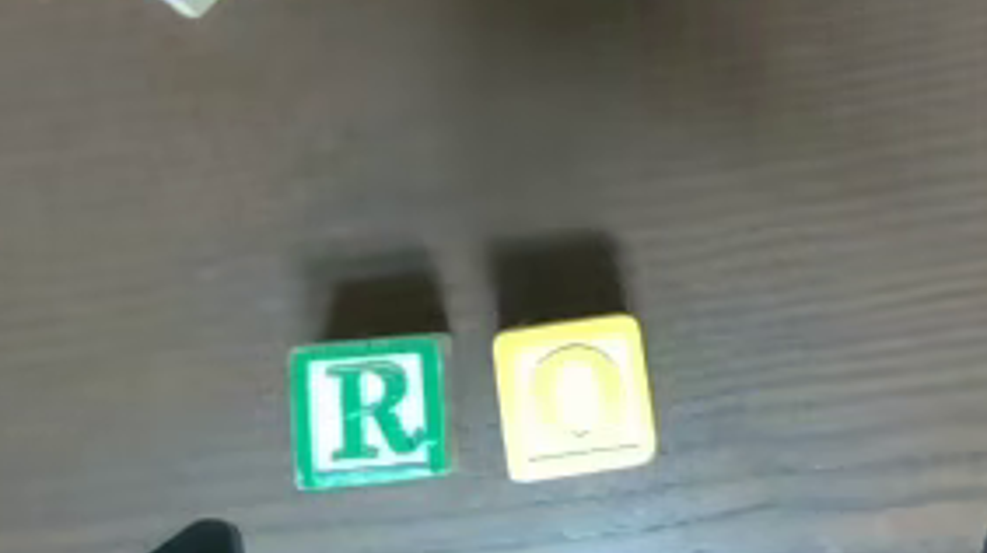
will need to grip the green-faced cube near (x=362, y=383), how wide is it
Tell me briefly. Somewhere near 29 millimetres.
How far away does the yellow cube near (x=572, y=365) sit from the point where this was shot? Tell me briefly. Estimated at 228 millimetres.
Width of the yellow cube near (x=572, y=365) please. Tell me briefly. It's about 29 millimetres across.
